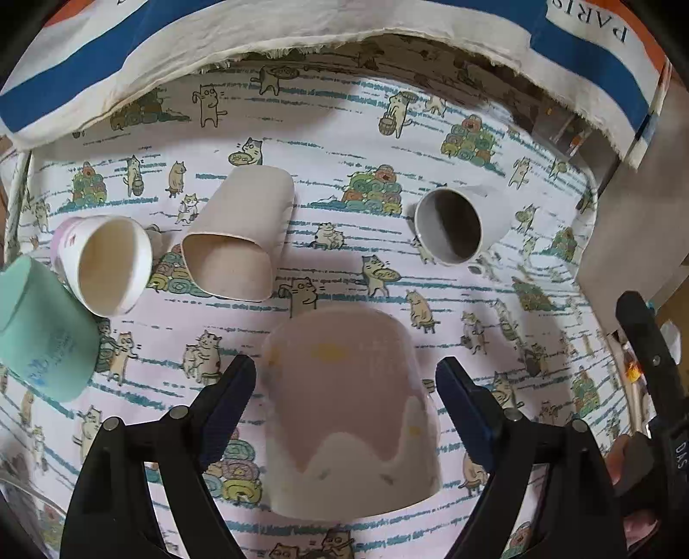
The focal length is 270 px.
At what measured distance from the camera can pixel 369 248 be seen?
0.263 meters

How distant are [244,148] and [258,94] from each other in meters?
0.064

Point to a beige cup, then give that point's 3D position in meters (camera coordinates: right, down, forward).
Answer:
[241,232], at (-0.062, -0.033, 0.151)

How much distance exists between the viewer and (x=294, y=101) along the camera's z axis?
0.209 metres

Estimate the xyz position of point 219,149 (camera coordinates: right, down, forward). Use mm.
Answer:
(-133, -149, 236)

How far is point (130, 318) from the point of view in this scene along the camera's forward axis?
0.536ft

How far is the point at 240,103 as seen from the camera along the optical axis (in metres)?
0.202

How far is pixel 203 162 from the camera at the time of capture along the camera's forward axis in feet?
0.795

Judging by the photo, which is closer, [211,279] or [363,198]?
[211,279]

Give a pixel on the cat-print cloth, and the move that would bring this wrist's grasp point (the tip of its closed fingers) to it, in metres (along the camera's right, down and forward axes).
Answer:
(345, 129), offset (0.002, -0.198, 0.108)

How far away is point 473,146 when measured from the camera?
25.5 centimetres

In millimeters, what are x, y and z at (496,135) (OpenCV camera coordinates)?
(184, -183, 240)

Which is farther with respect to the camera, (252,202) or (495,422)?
(252,202)

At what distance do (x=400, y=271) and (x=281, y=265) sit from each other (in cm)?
11.2

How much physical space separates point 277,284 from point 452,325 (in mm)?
158

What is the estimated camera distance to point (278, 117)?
0.725 ft

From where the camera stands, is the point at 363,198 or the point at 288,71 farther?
the point at 363,198

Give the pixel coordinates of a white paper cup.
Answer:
(108, 262)

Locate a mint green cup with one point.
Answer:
(39, 331)

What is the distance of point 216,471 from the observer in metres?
0.119

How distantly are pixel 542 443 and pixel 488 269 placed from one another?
10.80 inches
